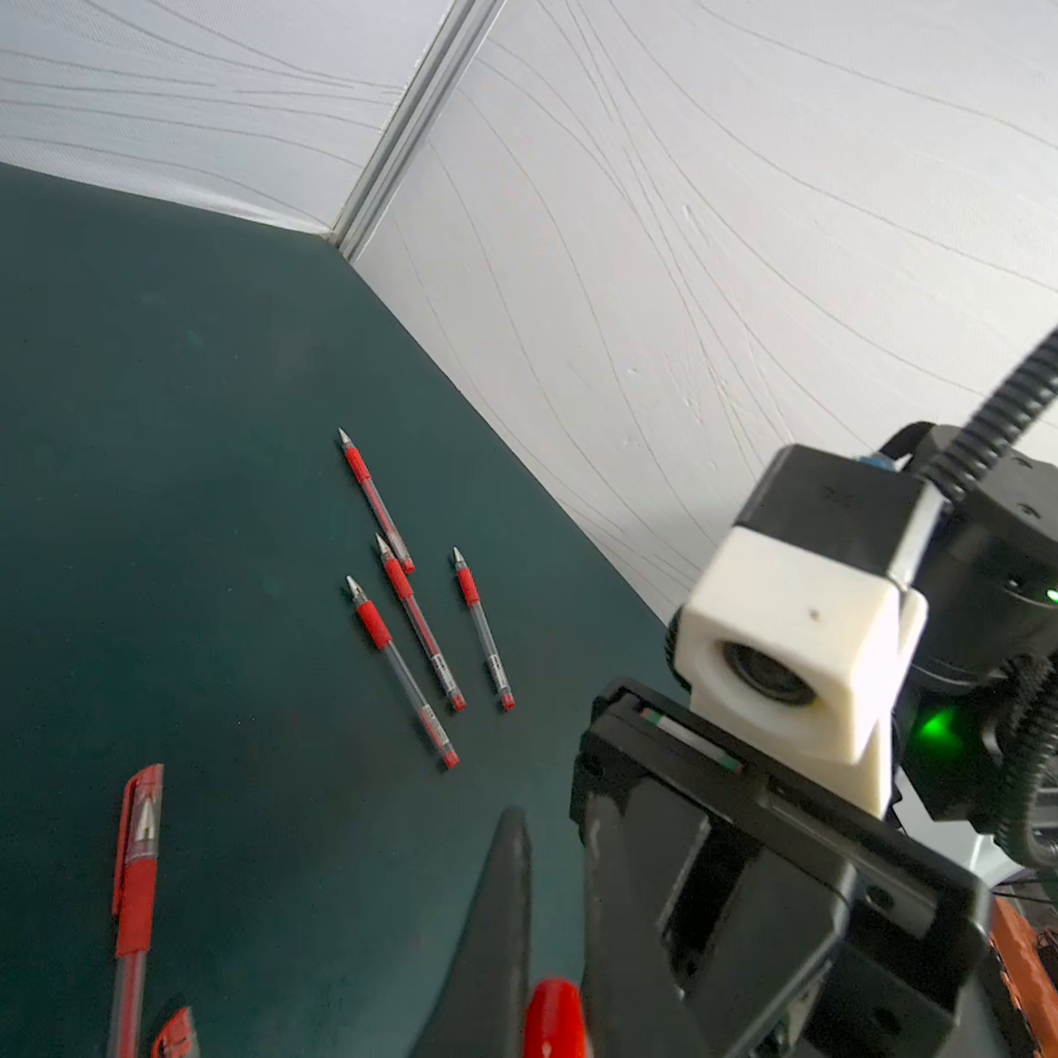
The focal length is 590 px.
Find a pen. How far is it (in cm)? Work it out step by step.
Position in the image: (389, 560)
Edges: (378, 537), (461, 710)
Size in the image = √((461 - 378)² + (710 - 537)²) = 192 px
Real size ≈ 13.3 cm
Depth = focal length × real size / size in the image = 590 × 13.3 / 192 = 40.9 cm
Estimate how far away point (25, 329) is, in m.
0.35
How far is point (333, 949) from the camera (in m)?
0.26
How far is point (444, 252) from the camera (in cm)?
74.3
